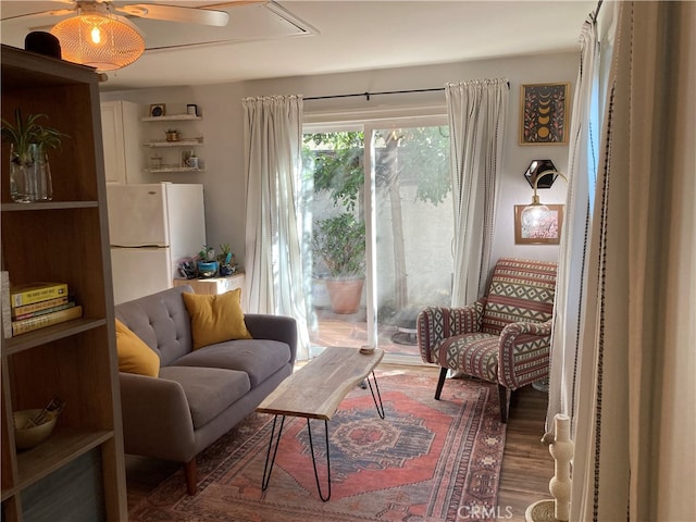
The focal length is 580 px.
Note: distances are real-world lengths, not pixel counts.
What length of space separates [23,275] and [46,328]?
30cm

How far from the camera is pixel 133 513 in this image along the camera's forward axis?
267cm

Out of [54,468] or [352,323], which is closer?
[54,468]

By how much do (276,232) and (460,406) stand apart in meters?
2.13

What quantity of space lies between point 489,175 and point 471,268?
0.71 meters

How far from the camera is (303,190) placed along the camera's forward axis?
507 cm

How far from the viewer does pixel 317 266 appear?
5.18 metres

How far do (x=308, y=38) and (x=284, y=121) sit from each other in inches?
50.7

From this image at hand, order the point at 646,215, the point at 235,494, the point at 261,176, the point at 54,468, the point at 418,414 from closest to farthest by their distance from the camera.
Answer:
the point at 646,215 → the point at 54,468 → the point at 235,494 → the point at 418,414 → the point at 261,176

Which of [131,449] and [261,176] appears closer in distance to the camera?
[131,449]

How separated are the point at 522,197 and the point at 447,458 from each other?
2173 millimetres

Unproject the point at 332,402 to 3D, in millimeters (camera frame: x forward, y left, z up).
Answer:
(2773, 75, -679)

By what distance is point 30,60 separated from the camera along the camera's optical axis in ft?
5.19

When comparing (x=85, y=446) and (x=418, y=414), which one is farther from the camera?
(x=418, y=414)

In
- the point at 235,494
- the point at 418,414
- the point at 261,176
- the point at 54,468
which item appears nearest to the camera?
the point at 54,468

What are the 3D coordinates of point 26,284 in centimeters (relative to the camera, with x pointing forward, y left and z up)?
(184, 102, -7)

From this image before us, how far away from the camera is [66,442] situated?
1805mm

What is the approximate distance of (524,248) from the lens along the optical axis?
4.50 meters

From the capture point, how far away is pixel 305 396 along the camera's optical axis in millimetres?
2867

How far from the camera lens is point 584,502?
1.42 metres

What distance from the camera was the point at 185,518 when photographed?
104 inches

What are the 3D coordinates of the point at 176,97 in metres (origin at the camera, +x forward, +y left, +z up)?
(5.23, 1.54, 1.48)

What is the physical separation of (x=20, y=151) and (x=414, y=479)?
7.59 feet
